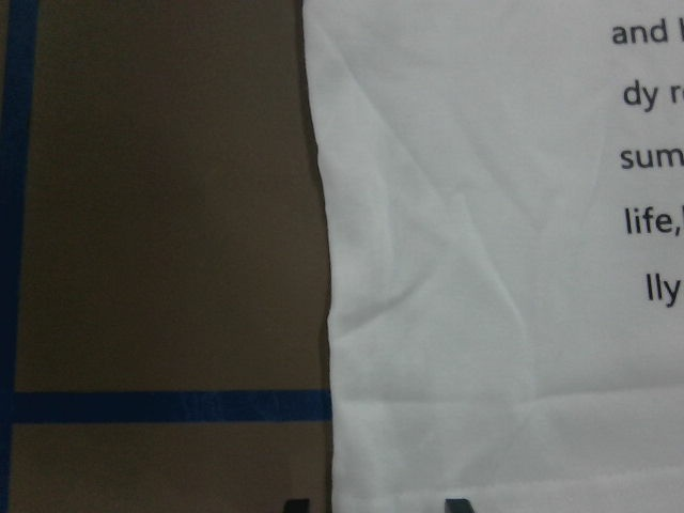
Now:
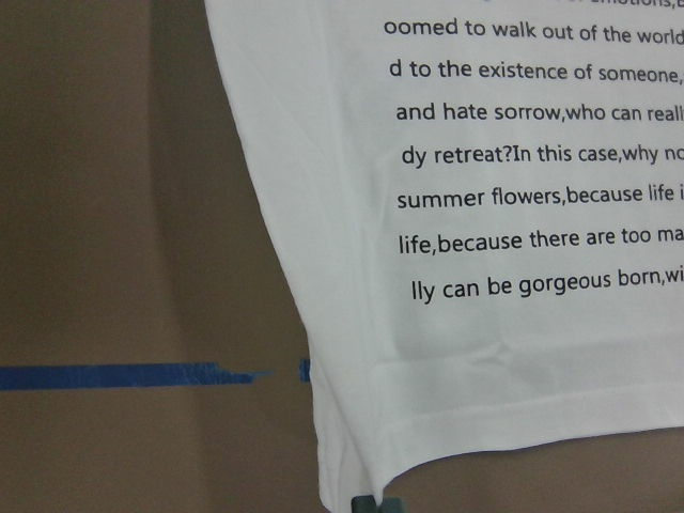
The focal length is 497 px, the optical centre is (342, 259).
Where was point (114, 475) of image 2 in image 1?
out of view
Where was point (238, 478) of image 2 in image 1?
out of view
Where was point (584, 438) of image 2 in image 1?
out of view
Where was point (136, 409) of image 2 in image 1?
[269, 452]
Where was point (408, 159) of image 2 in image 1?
[635, 102]
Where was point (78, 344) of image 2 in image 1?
[195, 363]
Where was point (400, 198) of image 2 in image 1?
[625, 157]
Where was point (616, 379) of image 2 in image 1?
out of view
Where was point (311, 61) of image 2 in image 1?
out of view
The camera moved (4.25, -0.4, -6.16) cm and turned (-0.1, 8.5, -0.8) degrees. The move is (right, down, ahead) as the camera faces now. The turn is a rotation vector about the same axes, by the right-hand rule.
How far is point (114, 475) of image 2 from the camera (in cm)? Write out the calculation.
In image 1: out of view, so can't triangulate
Estimated depth ≈ 21.4 cm
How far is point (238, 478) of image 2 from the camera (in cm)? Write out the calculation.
In image 1: out of view, so can't triangulate
Estimated depth ≈ 22.2 cm
